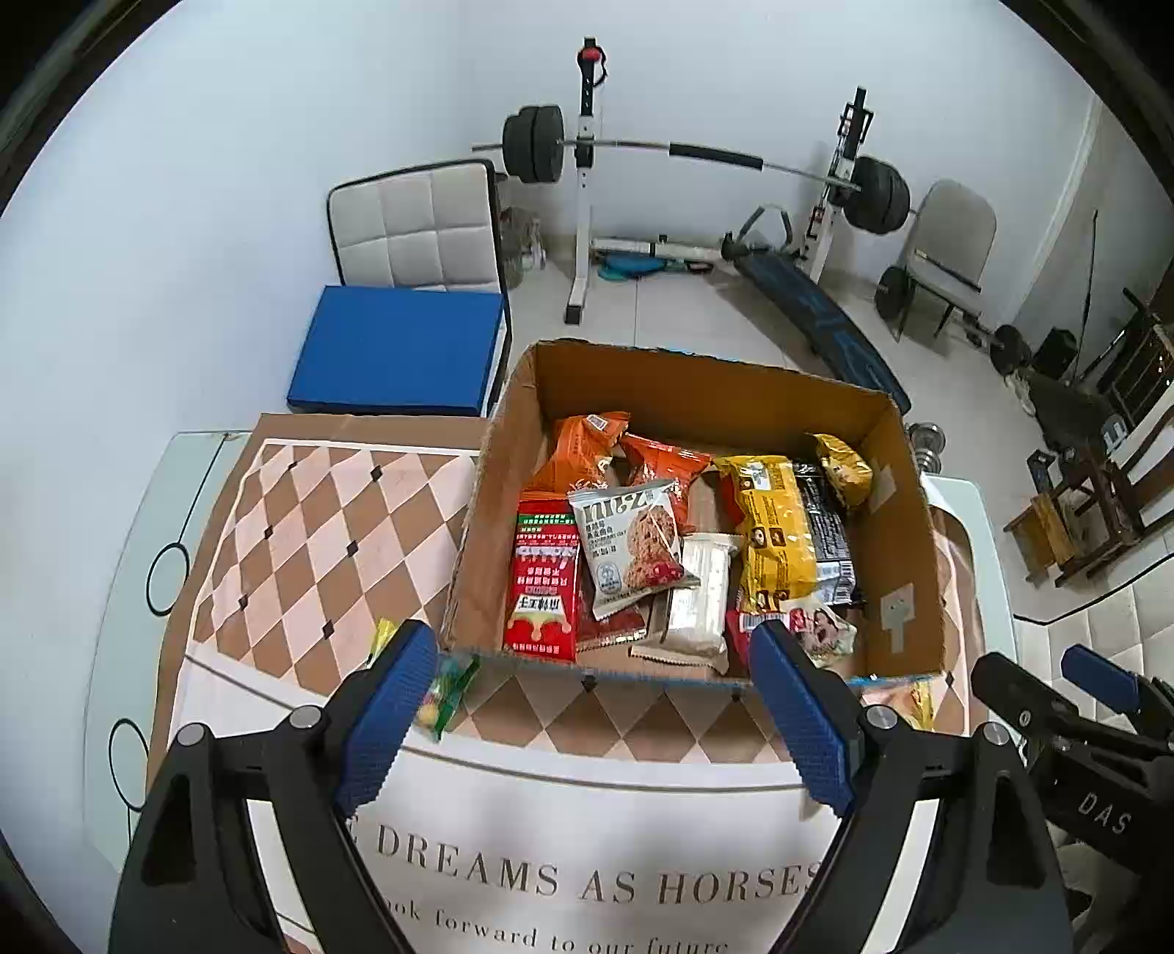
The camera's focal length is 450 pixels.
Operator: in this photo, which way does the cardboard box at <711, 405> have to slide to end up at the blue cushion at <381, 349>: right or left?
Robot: left
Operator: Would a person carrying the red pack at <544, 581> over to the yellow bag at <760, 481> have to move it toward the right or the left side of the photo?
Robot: right
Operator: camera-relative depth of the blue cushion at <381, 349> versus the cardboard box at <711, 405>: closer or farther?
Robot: farther
